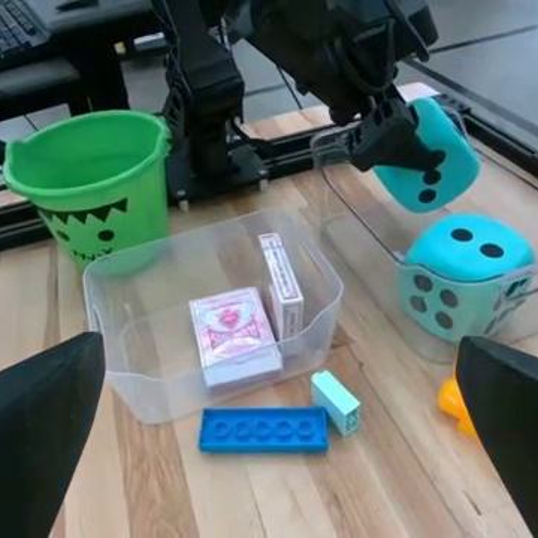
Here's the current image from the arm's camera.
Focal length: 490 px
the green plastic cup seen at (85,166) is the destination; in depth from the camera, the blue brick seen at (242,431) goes farther
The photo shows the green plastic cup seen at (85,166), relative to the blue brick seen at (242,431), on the left.
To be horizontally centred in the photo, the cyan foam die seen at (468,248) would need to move left.
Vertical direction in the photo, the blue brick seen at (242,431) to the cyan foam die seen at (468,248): up.
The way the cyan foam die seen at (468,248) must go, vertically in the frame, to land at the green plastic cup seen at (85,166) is up.
